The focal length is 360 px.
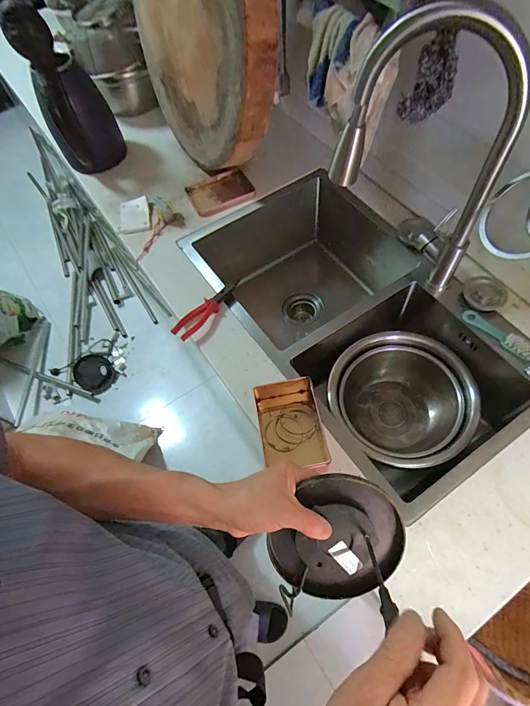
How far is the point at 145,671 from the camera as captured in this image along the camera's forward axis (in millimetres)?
231

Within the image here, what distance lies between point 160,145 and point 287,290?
20.73 inches

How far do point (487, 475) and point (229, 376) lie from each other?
48.0 centimetres

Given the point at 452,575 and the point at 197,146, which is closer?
the point at 452,575

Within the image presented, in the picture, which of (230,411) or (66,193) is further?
(66,193)

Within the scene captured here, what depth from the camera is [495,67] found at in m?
0.57

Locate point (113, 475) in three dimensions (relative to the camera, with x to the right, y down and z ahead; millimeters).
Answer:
(-158, 133, 369)

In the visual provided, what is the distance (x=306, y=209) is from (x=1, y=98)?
220.1 cm

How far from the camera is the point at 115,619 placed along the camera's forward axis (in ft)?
0.81

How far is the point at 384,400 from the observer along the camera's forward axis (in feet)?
2.71

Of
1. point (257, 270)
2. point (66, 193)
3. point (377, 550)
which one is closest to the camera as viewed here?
point (377, 550)

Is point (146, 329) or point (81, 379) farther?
point (146, 329)

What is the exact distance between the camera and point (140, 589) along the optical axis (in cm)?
27.5

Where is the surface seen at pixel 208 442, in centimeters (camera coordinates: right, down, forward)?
(-22.9, 38.9, 145.8)

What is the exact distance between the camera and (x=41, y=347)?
1790 millimetres

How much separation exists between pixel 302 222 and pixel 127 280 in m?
1.20

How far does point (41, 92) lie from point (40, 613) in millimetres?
1075

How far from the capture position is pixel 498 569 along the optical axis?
0.47m

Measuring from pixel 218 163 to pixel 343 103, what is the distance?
32.5 centimetres

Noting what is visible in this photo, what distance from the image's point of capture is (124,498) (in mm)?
362

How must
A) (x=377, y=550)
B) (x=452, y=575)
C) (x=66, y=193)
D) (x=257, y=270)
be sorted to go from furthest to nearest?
(x=66, y=193) → (x=257, y=270) → (x=452, y=575) → (x=377, y=550)

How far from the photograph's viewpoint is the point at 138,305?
1861 mm

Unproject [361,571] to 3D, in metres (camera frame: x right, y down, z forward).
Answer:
(0.112, 0.255, 0.373)
